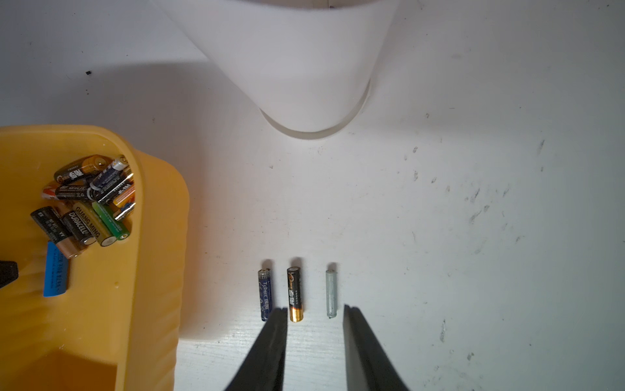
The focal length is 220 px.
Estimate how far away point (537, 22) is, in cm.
21.5
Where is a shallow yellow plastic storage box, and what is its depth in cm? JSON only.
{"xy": [94, 338], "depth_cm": 24.8}
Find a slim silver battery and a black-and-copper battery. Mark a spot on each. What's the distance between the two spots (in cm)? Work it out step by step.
Slim silver battery: at (330, 274), depth ≈ 22.3 cm
Black-and-copper battery: at (294, 277), depth ≈ 22.3 cm
Difference in the image plane ≈ 3.8 cm
Depth difference = 22.3 − 22.3 = 0.0 cm
Distance = √(difference in the image plane² + depth difference²) = √(3.8² + 0.0²) = 3.8 cm
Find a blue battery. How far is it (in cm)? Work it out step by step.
Location: (55, 284)
Edge pixels: (54, 295), (58, 249)
Size in the image = √((58 − 54)² + (295 − 249)²) = 46 px
Physical size ≈ 4.7 cm
Distance from the camera = focal length × physical size ÷ size in the image = 220 × 4.7 ÷ 46 = 22.5 cm
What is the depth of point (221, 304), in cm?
24.3
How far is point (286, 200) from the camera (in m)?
0.237
